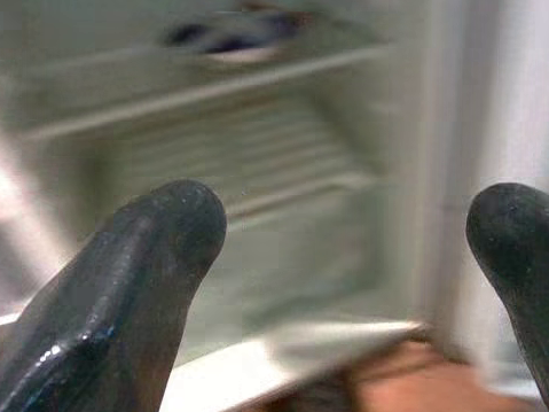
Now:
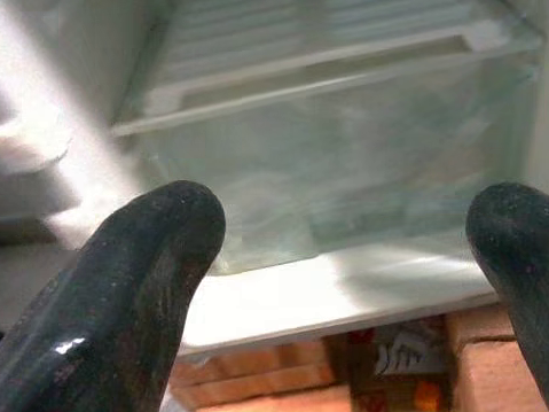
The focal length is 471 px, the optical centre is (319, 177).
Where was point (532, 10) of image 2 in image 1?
[376, 158]
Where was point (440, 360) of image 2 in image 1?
[344, 402]
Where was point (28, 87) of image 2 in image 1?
[54, 260]
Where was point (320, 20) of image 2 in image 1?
[238, 170]
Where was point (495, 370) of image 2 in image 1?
[384, 398]
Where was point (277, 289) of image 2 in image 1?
[218, 371]
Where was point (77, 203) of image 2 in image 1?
hidden
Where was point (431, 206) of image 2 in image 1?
[325, 286]
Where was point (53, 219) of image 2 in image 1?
hidden
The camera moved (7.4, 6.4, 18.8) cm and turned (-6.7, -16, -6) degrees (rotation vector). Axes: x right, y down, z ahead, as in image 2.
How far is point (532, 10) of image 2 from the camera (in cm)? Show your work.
Same point in image 1: (376, 158)
Lens distortion: small
Without the rotation = (376, 158) rotated by (6.7, 16, 6) degrees = (524, 112)
Shift in y = 112 − 10 = 102 px
Pixels from centre = 112 − 177 = -65 px
Depth = (focal length × move down − pixels from centre × move ahead) / shift = (471 × 6.4 − (-65) × 18.8) / 102 = (3014.4 − (-1222)) / 102 = 4236.4 / 102 = 41.5 cm
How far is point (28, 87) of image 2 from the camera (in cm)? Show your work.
Same point in image 1: (54, 260)
Lens distortion: small
Without the rotation = (54, 260) rotated by (6.7, 16, 6) degrees = (205, 180)
Shift in x = 205 − 28 = 177 px
Pixels from centre = 205 − 319 = -114 px
Depth = (focal length × move right − pixels from centre × move ahead) / shift = (471 × 7.4 − (-114) × 18.8) / 177 = (3485.4 − (-2143.2)) / 177 = 5628.6 / 177 = 31.8 cm
